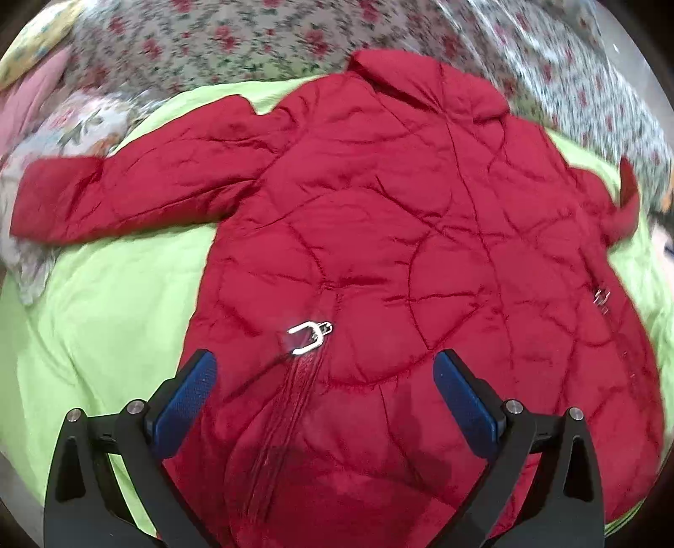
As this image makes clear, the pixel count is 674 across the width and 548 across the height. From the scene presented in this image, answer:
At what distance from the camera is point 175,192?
210 mm

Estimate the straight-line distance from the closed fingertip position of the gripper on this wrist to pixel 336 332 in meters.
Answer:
0.028

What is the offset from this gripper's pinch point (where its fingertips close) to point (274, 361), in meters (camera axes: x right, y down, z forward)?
(-0.030, 0.015, 0.015)

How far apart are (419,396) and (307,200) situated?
0.540ft

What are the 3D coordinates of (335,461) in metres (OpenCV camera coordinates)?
(0.006, 0.103, 0.119)

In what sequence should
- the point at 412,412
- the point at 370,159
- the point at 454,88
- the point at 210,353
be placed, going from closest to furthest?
the point at 210,353
the point at 412,412
the point at 370,159
the point at 454,88

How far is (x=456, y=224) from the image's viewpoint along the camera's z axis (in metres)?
0.202

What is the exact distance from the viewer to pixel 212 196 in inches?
8.34

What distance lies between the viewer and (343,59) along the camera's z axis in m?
0.300

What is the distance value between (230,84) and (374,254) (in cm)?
37.3

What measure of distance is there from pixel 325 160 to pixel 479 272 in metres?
0.161

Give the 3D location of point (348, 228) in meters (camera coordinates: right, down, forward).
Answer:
(0.017, -0.036, 0.192)

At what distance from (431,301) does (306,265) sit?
8.9 cm

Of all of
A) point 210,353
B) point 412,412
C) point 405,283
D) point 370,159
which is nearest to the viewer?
point 210,353

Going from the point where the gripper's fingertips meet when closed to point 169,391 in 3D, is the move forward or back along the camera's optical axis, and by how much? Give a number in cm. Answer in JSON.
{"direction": "back", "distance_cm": 5.8}

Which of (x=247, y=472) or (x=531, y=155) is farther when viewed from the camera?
(x=531, y=155)

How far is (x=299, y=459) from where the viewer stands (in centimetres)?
12.0

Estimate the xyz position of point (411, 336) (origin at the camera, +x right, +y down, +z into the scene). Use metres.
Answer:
(0.053, 0.037, 0.153)

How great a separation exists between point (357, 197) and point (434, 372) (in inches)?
5.84

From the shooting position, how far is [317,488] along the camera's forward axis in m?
0.109

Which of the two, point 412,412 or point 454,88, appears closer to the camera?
point 412,412

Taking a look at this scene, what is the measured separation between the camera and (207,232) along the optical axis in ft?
0.741

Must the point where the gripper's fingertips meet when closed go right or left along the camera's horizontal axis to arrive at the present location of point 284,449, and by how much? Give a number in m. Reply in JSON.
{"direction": "left", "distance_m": 0.023}

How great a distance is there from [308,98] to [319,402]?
0.970 feet

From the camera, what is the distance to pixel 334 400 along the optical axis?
0.451 ft

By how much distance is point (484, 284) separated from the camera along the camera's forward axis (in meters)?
0.174

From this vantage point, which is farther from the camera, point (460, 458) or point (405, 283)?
point (405, 283)
